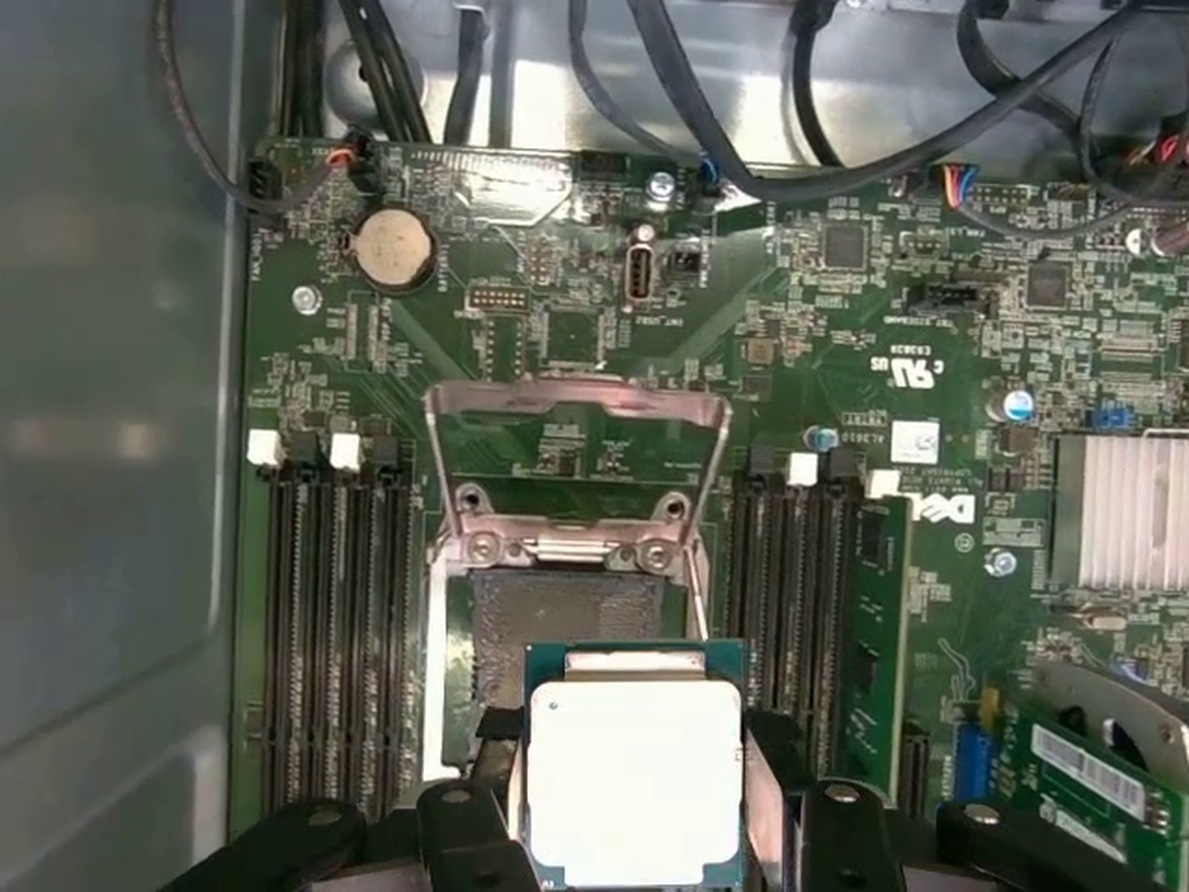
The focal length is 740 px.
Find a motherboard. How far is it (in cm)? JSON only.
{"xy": [864, 398], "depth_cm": 20.5}
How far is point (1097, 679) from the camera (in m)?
0.16
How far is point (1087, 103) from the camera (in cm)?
19.8
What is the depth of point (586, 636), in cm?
20.0
